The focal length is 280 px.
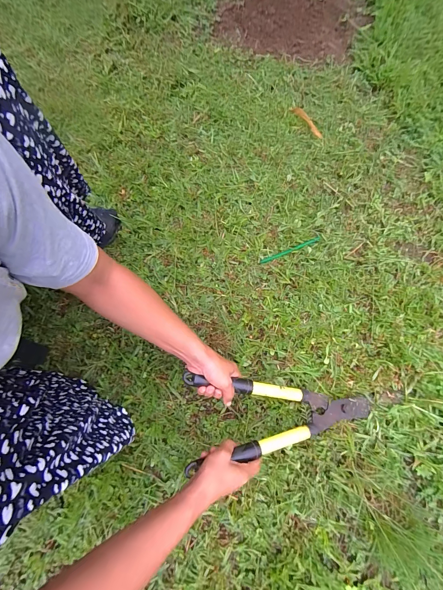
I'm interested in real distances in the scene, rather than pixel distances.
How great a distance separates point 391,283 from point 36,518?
3.001 ft

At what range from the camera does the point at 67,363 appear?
61.8cm

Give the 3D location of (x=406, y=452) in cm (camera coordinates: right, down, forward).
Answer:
(38.4, 32.7, 58.0)

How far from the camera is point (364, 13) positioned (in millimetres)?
1078

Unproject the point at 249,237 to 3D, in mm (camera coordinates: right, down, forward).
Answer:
(74, -156, 751)

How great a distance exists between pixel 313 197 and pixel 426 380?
531 millimetres

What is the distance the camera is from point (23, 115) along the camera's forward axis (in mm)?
384

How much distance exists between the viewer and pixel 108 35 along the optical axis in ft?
3.47

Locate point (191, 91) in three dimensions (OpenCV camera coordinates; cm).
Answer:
(-9.9, -68.2, 93.3)

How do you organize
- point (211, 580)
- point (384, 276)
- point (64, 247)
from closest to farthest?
point (64, 247), point (211, 580), point (384, 276)

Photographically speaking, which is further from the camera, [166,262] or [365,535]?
[166,262]

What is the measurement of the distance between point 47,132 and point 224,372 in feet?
1.63

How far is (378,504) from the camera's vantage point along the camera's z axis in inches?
21.11

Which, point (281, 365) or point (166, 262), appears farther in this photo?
point (166, 262)

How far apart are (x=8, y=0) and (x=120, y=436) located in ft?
5.82

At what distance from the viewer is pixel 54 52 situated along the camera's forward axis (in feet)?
3.49

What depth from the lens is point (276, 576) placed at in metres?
0.50

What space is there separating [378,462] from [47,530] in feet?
2.13

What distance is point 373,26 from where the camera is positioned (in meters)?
0.98

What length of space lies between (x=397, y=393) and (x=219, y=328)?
0.41 metres

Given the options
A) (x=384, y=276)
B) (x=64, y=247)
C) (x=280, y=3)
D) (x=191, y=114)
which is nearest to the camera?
(x=64, y=247)

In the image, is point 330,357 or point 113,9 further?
point 113,9

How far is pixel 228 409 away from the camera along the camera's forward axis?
0.60 m
